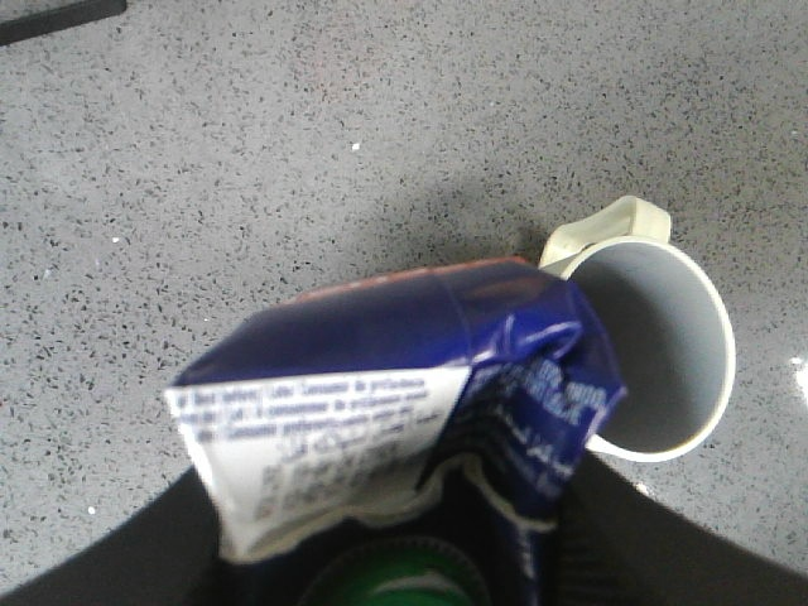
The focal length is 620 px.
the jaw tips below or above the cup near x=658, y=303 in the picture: below
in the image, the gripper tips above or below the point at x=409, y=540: above
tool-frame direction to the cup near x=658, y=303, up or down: down
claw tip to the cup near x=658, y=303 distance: 186 mm
